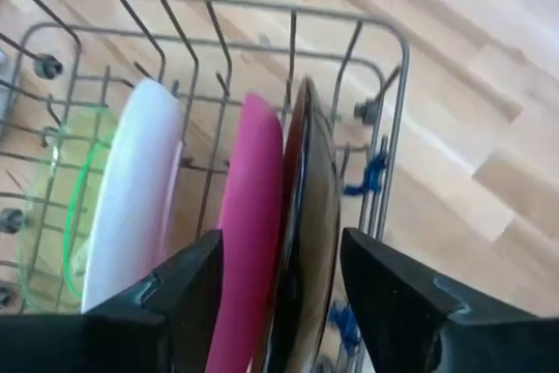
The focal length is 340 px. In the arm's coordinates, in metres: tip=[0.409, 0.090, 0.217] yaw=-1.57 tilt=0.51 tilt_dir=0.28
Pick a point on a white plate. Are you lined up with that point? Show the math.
White plate: pixel (131, 188)
Where the gripper would land: (289, 241)
Error right in the picture ≈ -0.077 m
Error up in the picture ≈ 0.024 m
Picture right, in the arm's axes = (cos(yaw), sin(yaw)) = (cos(-1.57), sin(-1.57)) = (0.001, -1.000)
Picture up, in the arm's axes = (-sin(yaw), cos(yaw)) = (1.000, 0.001)
Move = error right × picture right + error up × picture up = -0.077 × (0.001, -1.000) + 0.024 × (1.000, 0.001) = (0.024, 0.077) m
Target = tip + move = (0.409, 0.090) + (0.024, 0.077) = (0.433, 0.167) m
Length of the move = √(0.024² + 0.077²) = 0.081 m
Lined up (within 0.02 m)? 0.081 ≥ 0.02, so no
